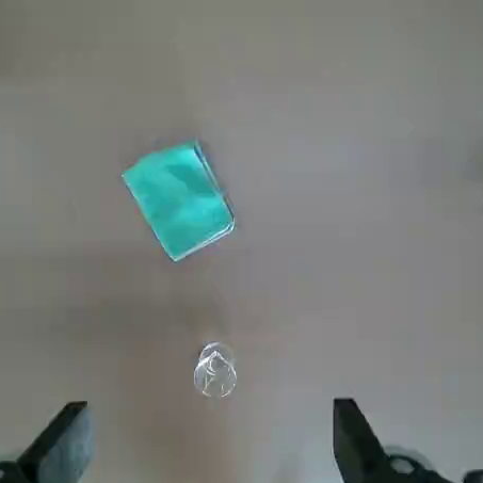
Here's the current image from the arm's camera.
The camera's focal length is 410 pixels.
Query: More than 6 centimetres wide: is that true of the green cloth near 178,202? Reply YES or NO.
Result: YES
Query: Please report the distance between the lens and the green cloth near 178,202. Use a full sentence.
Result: The camera sees the green cloth near 178,202 at a depth of 23.2 inches.
